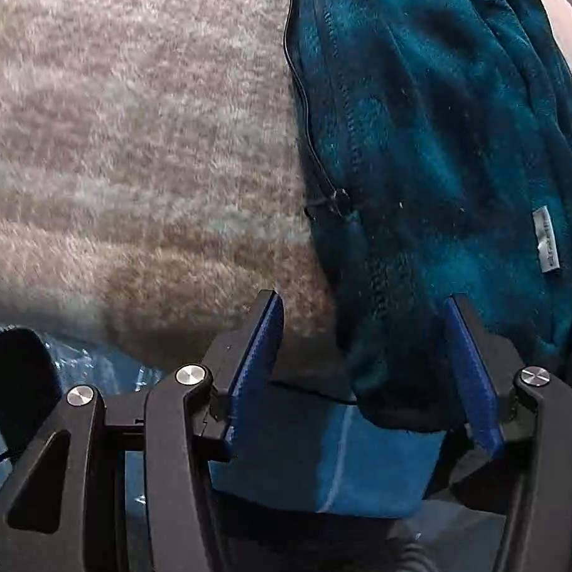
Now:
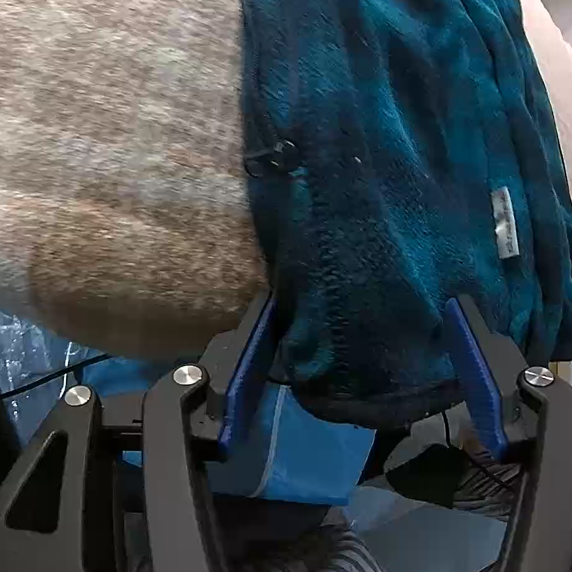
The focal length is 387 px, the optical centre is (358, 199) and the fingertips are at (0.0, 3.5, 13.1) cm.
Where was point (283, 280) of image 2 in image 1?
[343, 308]
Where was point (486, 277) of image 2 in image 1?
[530, 291]
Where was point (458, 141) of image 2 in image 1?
[499, 169]
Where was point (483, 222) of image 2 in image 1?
[526, 240]
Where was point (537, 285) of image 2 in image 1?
out of view
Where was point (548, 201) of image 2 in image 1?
out of view
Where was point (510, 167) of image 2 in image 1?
[548, 187]
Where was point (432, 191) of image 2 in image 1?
[474, 220]
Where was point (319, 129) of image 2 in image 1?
[368, 177]
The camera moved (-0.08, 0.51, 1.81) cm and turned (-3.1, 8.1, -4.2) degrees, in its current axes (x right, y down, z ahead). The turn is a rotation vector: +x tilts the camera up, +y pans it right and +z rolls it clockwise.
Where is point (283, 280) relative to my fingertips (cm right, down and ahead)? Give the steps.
Match in image 1: (343, 308)
Lens distortion: small
Without the rotation = (343, 308) rotated by (3.1, -8.1, 4.2) degrees = (281, 284)
Disparity in y = 284 - 280 = 4 px, too small to triangulate
Depth by eye ≈ 11.1 cm
Right of the camera = (x - centre x) * depth / focal length = (283 - 358) * 11.1 / 387 = -2.2 cm
Down from the camera = (y - centre y) * depth / focal length = (280 - 199) * 11.1 / 387 = 2.3 cm
Offset = (right, down, depth) - fingertips = (-2.2, 2.3, 11.1) - (0.0, 3.5, 13.1) = (-2.2, -1.2, -2.0) cm
Between the fingers? maybe
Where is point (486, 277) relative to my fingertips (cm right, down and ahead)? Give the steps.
Match in image 1: (530, 291)
Lens distortion: too large to triangulate
Depth by eye ≈ 14.8 cm
Right of the camera ≈ 5.2 cm
Down from the camera ≈ 3.2 cm
Offset = (right, down, depth) - fingertips = (5.2, 3.2, 14.8) - (0.0, 3.5, 13.1) = (5.2, -0.3, 1.7) cm
Between the fingers? no
